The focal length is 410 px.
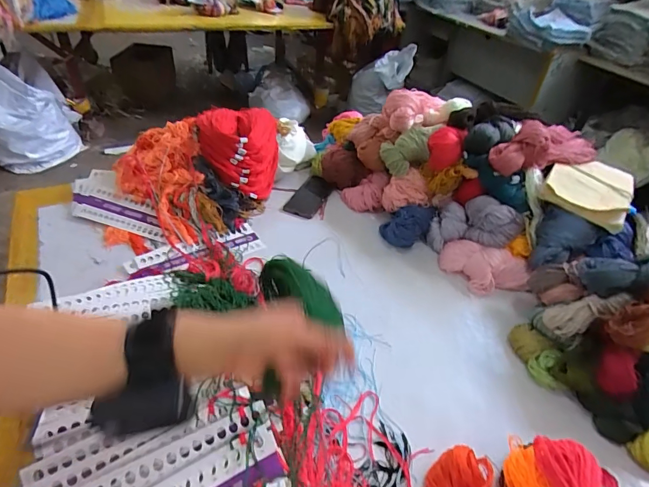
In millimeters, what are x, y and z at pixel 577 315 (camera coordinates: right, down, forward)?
(388, 110, 638)

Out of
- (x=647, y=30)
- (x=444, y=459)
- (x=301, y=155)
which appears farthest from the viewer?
(x=647, y=30)

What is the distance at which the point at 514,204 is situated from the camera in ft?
2.638

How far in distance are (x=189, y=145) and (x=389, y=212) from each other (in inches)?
19.21

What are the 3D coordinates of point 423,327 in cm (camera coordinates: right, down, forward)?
(17.4, 14.7, 72.5)

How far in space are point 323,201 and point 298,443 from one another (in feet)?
1.903

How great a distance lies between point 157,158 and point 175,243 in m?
0.228

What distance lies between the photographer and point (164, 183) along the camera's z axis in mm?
880

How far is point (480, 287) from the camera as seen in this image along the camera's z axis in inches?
31.17

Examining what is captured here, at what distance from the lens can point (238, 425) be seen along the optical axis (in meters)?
0.448

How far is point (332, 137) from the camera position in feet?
3.585

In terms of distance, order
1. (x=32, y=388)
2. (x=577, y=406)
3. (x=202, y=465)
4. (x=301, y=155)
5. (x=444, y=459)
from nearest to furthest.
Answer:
(x=32, y=388) < (x=202, y=465) < (x=444, y=459) < (x=577, y=406) < (x=301, y=155)

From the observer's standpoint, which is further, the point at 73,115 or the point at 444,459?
the point at 73,115

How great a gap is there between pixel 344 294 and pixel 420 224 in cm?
22.2

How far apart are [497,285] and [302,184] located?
50.6cm

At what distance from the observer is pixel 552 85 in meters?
2.137

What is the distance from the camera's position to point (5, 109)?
81.27 inches

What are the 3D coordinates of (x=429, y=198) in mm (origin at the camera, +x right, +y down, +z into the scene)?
(237, -101, 923)

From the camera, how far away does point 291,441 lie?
0.521m

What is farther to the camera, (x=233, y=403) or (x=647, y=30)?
(x=647, y=30)

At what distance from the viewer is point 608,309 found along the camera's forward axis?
24.91 inches

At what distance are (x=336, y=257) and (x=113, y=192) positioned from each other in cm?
51.9

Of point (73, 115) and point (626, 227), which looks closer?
point (626, 227)
